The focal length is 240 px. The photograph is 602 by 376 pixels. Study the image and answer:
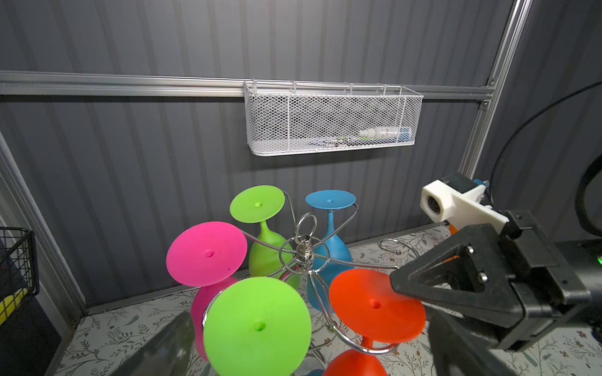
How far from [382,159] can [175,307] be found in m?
0.67

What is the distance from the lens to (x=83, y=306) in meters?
0.58

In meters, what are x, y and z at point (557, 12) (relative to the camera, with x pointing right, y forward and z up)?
(0.656, 0.578, 0.420)

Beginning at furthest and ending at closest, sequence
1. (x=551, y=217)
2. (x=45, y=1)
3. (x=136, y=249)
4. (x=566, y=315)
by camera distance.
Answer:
1. (x=551, y=217)
2. (x=136, y=249)
3. (x=45, y=1)
4. (x=566, y=315)

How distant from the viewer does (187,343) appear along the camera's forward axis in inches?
3.60

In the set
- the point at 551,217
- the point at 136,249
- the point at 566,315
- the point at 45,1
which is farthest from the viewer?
the point at 551,217

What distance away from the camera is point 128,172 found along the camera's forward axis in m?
0.51

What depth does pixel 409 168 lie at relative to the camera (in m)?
0.77

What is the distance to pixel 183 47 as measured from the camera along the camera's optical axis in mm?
456

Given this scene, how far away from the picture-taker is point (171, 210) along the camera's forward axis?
1.878 ft

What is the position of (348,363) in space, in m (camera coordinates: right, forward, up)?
(0.043, 0.210, -0.147)

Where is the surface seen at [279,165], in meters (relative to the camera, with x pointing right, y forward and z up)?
(-0.054, 0.616, 0.054)

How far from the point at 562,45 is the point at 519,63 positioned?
0.310 ft

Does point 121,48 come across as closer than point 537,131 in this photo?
Yes

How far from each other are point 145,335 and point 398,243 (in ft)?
2.38

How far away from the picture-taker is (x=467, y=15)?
612mm

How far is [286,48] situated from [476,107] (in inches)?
26.01

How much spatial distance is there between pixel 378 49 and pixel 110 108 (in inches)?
23.01

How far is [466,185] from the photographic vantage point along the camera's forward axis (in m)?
0.23

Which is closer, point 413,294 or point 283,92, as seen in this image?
point 413,294

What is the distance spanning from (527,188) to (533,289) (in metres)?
0.75

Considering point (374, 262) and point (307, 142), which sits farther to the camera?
point (374, 262)

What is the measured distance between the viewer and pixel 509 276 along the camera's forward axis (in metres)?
0.16
